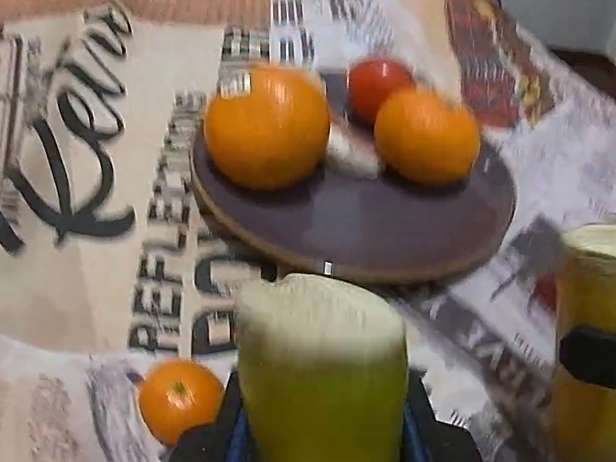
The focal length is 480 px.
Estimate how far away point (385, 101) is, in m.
0.294
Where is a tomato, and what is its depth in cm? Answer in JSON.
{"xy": [381, 87], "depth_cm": 29.3}
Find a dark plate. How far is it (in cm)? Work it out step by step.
Location: (374, 221)
Edge pixels: (192, 179), (510, 225)
Span in pixels = √((510 - 192)² + (225 - 179)²) = 321 px
Actual span ≈ 17.4 cm
Distance = focal length × actual span / span in pixels = 480 × 17.4 / 321 = 26.0 cm
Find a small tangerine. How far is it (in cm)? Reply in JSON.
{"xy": [178, 397], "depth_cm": 16.3}
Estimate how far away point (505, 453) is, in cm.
18.2
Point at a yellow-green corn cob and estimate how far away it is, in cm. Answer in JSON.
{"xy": [323, 385], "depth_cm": 8.1}
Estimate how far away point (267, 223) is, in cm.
24.3
